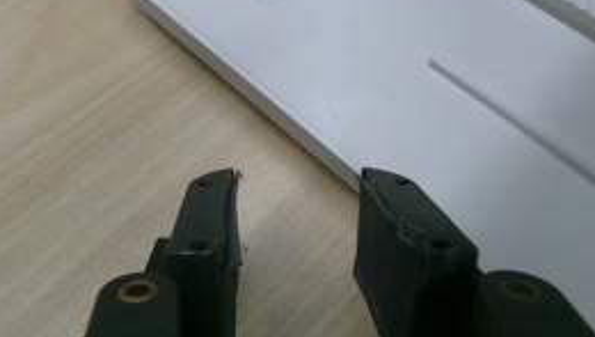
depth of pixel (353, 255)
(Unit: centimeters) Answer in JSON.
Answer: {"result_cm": 12.4}
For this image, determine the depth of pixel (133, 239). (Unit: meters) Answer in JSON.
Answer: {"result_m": 0.120}
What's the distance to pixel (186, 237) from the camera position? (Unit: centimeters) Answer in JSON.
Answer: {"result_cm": 7.4}
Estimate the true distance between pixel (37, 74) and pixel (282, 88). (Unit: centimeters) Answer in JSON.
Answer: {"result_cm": 7.3}
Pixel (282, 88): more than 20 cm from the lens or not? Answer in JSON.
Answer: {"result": false}
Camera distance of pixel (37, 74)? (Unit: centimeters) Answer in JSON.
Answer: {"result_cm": 13.9}
